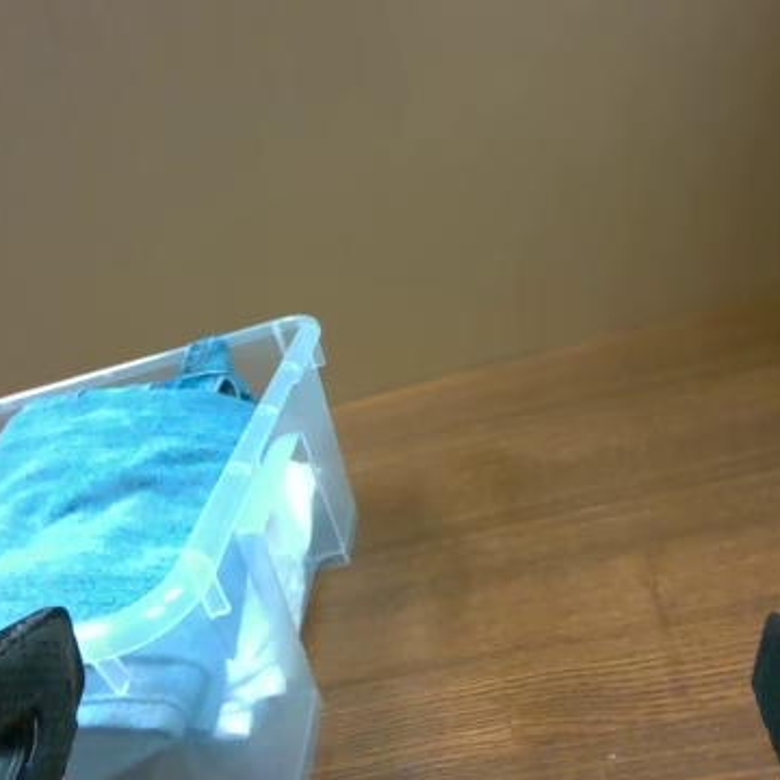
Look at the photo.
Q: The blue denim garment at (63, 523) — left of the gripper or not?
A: yep
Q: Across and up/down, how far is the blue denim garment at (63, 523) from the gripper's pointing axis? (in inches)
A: It's 6.9 in left and 4.9 in down.
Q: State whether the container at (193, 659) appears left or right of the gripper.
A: Left, I think.
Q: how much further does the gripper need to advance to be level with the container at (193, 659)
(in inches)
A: 4.3 in from the fingertips.
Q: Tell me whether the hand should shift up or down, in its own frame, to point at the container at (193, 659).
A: You'd move down.
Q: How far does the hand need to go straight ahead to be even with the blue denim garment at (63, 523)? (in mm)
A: 199 mm in the pointing direction.
